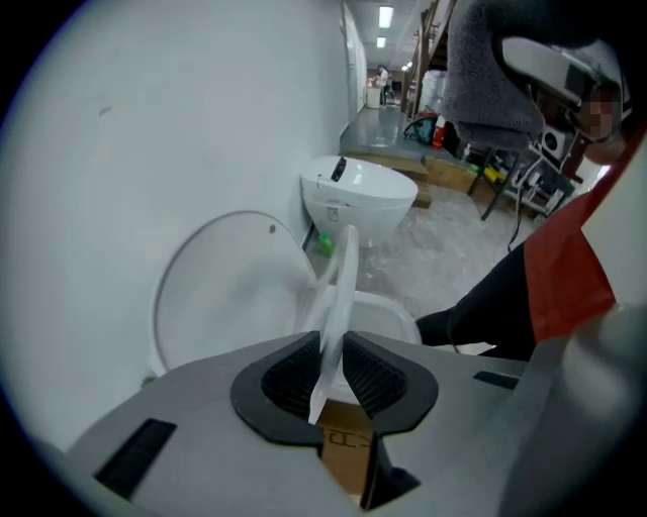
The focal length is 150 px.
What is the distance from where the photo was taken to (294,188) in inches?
30.62

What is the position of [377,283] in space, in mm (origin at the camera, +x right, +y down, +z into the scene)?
(312, 160, 919)

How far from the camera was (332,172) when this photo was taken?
2.485 ft

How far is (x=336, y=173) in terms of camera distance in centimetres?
75.2

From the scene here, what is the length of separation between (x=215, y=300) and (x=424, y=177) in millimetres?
1859

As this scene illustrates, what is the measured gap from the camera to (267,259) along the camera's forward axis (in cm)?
27.9

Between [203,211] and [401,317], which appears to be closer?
[203,211]

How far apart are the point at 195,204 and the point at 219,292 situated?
0.268m

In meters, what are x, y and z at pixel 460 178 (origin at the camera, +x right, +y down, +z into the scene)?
(1.561, -0.936, 1.334)

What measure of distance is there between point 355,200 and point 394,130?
2.261m

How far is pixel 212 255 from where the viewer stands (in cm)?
17.1

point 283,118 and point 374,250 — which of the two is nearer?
point 283,118

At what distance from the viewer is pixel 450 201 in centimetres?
134.6

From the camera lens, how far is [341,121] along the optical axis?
59.37 inches

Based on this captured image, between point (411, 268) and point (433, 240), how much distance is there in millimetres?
359

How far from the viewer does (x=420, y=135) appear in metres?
1.511

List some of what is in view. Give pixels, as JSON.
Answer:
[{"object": "toilet seat", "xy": [340, 288]}]

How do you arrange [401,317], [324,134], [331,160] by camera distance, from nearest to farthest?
[401,317] < [331,160] < [324,134]
